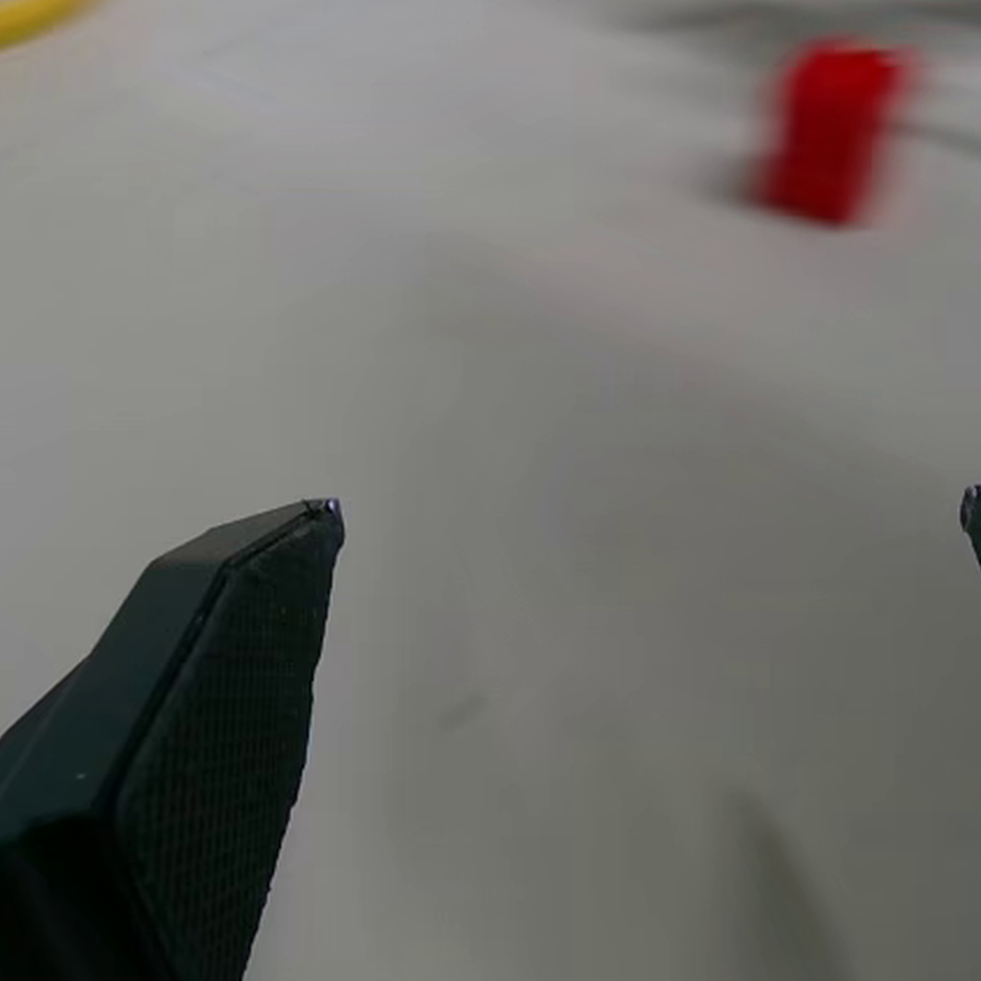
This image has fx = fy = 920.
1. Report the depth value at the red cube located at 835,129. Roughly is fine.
24 centimeters
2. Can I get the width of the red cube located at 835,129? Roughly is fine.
3 centimeters
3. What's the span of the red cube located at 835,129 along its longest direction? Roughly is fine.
5 centimeters
